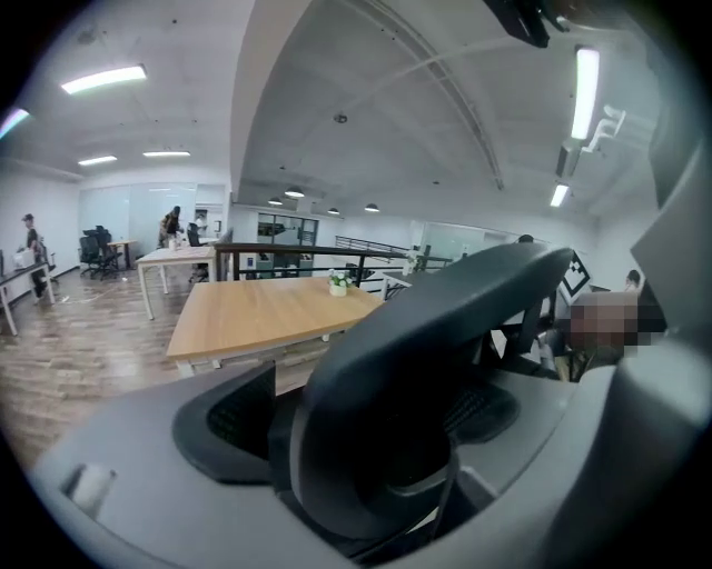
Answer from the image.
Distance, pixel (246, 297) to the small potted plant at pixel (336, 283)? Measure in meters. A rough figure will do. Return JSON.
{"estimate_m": 0.6}
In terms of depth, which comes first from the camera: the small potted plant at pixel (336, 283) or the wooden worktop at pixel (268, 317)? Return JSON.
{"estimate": "wooden worktop"}
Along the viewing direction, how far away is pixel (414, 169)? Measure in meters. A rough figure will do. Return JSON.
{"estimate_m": 4.4}
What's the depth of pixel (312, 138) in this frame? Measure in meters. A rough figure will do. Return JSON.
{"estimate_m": 3.3}
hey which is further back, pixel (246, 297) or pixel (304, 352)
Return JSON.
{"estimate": "pixel (304, 352)"}
